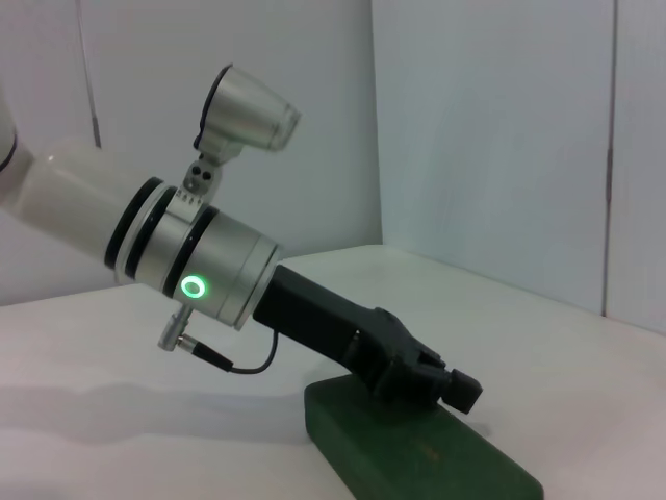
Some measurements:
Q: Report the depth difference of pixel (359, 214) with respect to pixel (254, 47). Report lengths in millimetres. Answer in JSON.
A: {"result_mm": 146}
